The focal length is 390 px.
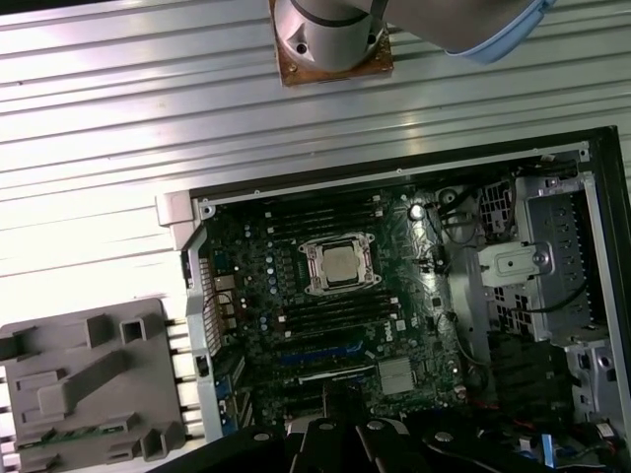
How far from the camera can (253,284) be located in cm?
51.7

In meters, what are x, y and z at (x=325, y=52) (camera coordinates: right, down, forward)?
(0.015, -0.239, 0.490)

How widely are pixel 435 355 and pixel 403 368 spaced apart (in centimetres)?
4.7

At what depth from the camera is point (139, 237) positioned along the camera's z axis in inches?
21.17

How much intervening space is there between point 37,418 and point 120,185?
0.328 metres

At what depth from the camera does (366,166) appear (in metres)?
0.374

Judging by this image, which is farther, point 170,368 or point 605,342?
point 170,368

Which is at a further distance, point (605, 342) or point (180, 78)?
point (180, 78)

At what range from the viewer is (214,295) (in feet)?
1.572

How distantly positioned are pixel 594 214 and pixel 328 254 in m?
0.294

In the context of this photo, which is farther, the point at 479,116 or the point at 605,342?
the point at 479,116

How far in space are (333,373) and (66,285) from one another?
0.385 meters

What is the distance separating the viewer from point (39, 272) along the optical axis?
53.3 cm

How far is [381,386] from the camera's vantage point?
0.514 metres

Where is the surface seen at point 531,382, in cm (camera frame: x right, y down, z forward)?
(25.5, 16.5, 45.3)

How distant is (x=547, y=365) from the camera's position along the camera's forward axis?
0.448 m

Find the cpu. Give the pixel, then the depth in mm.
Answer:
[337,262], 515 mm

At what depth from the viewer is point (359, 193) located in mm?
522
